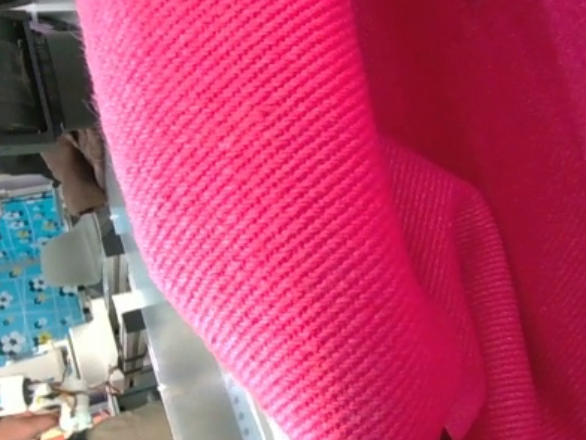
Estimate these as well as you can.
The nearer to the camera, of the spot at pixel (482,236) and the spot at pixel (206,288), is the spot at pixel (206,288).
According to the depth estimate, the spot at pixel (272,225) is 66 mm from the camera.
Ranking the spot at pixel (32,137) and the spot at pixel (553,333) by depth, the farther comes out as the spot at pixel (32,137).
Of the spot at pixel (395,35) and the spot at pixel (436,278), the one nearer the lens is the spot at pixel (436,278).
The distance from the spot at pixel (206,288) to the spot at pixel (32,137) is 346 mm.
